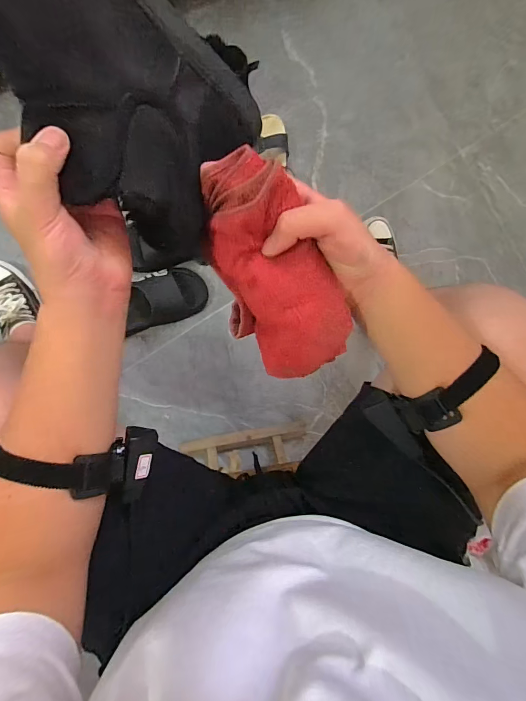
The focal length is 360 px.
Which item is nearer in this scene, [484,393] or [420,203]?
[484,393]

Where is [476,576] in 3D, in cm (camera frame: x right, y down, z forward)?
(15.4, 16.4, 25.7)

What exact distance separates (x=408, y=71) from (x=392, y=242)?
422 millimetres

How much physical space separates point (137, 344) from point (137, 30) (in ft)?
2.15

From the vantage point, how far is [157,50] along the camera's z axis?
25.1 centimetres

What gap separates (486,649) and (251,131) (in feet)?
1.33

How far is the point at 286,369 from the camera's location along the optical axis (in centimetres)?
34.3

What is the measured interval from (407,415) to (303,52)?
94.7cm

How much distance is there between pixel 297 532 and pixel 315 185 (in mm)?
810

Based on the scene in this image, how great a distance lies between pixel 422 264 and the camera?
920mm

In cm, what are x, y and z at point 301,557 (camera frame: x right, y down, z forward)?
(3.6, 19.2, 32.8)

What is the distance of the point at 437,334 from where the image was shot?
0.32 meters

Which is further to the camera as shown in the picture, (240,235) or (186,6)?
(186,6)

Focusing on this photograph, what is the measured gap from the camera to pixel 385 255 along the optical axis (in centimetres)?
30.6

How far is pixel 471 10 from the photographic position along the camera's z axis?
874 mm

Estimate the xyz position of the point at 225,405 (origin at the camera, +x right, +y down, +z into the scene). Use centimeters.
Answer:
(-9.2, 13.5, 86.9)

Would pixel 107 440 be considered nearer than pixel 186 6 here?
Yes

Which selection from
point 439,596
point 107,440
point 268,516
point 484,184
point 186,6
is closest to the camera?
point 439,596

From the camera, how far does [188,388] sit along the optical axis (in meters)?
0.86

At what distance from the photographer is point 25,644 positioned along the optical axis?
231mm

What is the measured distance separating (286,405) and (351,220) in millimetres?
663

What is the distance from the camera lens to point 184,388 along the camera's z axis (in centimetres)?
85.5

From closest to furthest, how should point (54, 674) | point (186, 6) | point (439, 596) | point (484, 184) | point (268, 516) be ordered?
point (54, 674) < point (439, 596) < point (268, 516) < point (186, 6) < point (484, 184)
